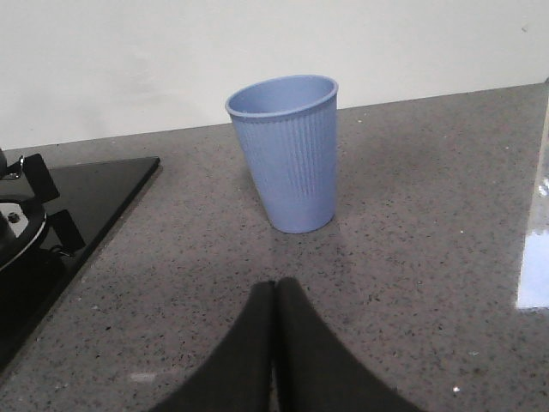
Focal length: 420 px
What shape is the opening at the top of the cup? The opening of the cup is round.
What distance is point (84,76) from the camera at? Report lengths in mm. Answer in JSON. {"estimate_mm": 567}
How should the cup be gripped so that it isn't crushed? Gently, by its sides
Estimate the camera's range to the light blue ribbed cup @ (288,154). Report lengths in mm. Answer in JSON. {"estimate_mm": 283}
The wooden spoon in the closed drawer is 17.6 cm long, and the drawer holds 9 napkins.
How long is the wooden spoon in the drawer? 17.6 cm
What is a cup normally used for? Holding drinks
